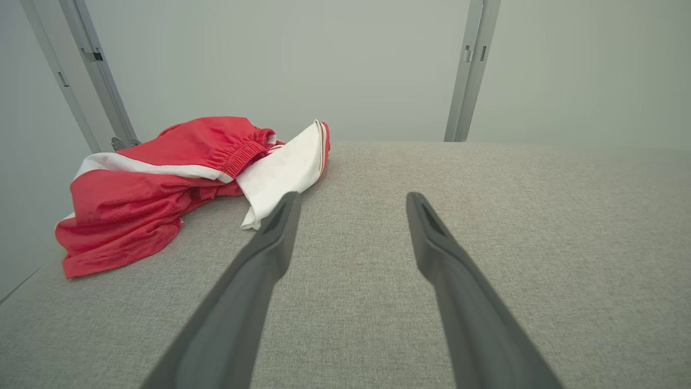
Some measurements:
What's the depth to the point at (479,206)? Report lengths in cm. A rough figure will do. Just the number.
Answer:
29
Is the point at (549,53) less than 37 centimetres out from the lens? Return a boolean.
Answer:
false
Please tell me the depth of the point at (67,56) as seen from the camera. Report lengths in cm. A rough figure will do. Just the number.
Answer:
55
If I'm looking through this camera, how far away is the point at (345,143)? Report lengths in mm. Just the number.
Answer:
422
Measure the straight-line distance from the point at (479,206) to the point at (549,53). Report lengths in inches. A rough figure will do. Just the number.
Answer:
23
